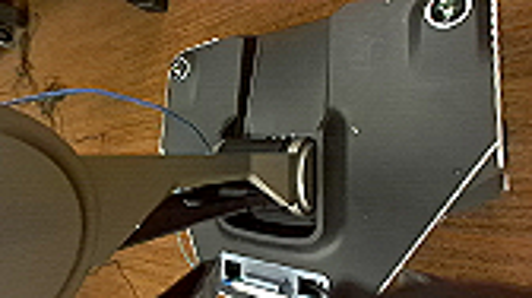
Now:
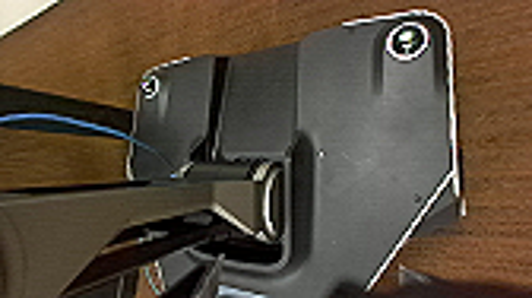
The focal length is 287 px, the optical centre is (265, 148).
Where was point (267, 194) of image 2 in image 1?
[301, 168]
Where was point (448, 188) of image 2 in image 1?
[491, 159]
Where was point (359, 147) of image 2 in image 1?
[394, 121]
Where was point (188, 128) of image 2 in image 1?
[219, 108]
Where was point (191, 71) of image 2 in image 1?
[220, 52]
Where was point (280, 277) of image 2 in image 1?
[314, 250]
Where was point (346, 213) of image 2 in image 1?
[380, 188]
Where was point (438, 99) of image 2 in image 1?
[481, 67]
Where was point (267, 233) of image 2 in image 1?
[301, 206]
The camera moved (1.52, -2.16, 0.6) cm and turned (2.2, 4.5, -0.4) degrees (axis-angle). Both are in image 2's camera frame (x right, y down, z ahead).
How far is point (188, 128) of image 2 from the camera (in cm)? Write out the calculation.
Match in image 1: (219, 108)
Lens distortion: small
Corrected for the turn = (219, 108) rotated by (-2.2, -4.5, 0.4) degrees = (196, 118)
Shift in y = 118 - 128 = -10 px
Pixels from centre = 118 - 148 = -30 px
Depth = (focal length * move down - pixels from centre * move ahead) / shift = (287 * (-2.16) - (-30) * 0.6) / (-10) = (-619.92 - (-18)) / (-10) = -601.92 / (-10) = 60.2 cm
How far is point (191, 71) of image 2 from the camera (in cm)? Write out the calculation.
Match in image 1: (220, 52)
Lens distortion: small
Corrected for the turn = (220, 52) rotated by (-2.2, -4.5, 0.4) degrees = (198, 62)
Shift in y = 62 - 71 = -9 px, too small to triangulate
Estimated depth ≈ 62.6 cm
